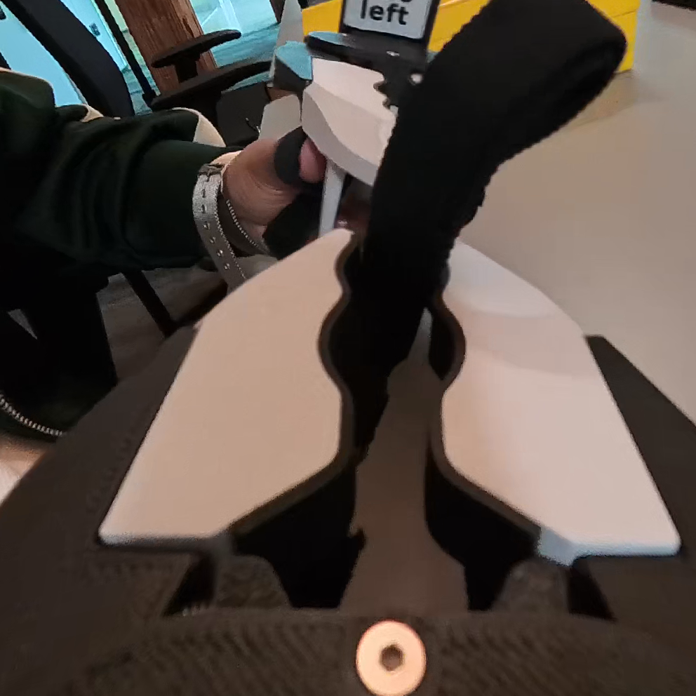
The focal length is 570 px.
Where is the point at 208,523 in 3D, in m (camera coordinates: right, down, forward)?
(-0.016, 0.019, 0.071)

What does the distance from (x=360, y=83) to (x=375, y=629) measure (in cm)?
17.2

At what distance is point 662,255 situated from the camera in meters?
0.273

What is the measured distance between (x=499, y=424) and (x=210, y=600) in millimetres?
42

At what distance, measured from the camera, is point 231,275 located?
33.7 cm

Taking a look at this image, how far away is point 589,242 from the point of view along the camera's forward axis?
11.85 inches

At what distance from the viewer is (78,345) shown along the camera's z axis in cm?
42.4

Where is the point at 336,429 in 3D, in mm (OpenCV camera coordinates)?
(-1, 10, 80)

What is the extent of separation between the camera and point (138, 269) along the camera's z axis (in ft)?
1.235

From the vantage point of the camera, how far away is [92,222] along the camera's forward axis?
35.4cm

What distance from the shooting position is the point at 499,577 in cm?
7.6

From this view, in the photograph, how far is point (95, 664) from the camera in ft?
0.185

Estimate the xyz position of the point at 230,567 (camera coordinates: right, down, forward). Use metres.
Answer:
(-0.012, 0.023, 0.066)

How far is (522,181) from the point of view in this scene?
37.1 cm

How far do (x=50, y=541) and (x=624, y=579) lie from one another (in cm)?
6.3

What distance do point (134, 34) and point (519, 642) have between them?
2035mm
